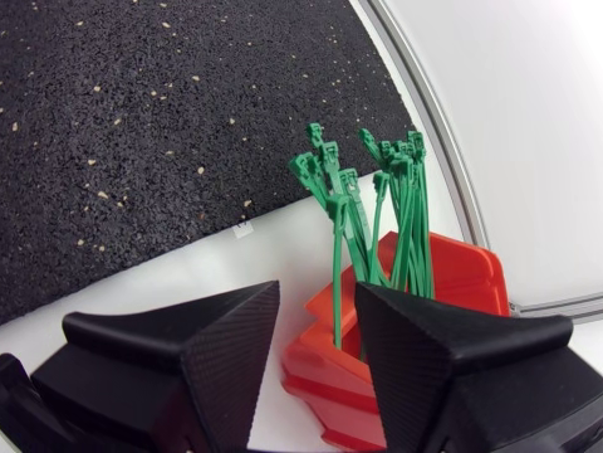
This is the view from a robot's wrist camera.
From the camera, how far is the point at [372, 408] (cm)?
Its depth is about 12.2cm.
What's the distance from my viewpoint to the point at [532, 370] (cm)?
The depth is 3.3cm.
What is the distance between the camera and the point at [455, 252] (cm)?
19.3cm or so.
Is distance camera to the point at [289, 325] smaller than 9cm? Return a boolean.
false
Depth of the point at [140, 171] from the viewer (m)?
Somewhere near 0.144m.
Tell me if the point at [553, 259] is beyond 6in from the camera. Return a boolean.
true
